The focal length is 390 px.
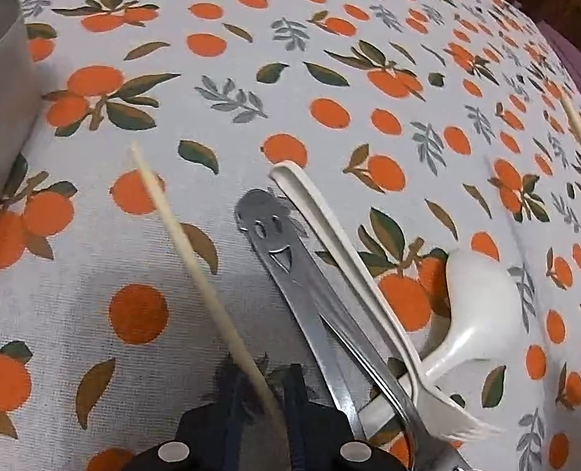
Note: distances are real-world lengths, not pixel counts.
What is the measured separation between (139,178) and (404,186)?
4.87 inches

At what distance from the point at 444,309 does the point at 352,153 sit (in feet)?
0.279

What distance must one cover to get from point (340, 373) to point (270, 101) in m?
0.131

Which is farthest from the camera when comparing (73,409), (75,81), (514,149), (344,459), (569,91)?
(569,91)

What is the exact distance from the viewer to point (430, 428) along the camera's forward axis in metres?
0.131

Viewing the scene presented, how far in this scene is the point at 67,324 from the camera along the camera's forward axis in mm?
115

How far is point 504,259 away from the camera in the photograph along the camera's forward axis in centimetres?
19.4

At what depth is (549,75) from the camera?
0.377 metres

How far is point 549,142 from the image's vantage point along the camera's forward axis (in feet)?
0.928

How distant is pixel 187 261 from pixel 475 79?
0.891 ft

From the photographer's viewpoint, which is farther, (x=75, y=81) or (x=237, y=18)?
(x=237, y=18)

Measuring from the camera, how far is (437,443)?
13.1 centimetres

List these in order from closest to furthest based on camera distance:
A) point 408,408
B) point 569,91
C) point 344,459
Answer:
point 344,459 → point 408,408 → point 569,91

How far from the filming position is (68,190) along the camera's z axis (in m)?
0.136

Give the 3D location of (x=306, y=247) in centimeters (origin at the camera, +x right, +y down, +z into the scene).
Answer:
(0.6, 0.5, 15.7)

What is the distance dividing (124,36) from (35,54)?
0.164 feet

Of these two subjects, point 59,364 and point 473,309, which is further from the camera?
point 473,309

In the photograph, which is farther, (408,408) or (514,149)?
(514,149)

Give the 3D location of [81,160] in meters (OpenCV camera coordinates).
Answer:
(-0.084, -0.033, 0.143)

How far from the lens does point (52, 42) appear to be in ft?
0.553

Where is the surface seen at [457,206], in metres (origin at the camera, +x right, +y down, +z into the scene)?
(0.090, -0.017, 0.198)

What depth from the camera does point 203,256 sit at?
141 millimetres

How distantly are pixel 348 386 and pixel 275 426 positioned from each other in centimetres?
3.1
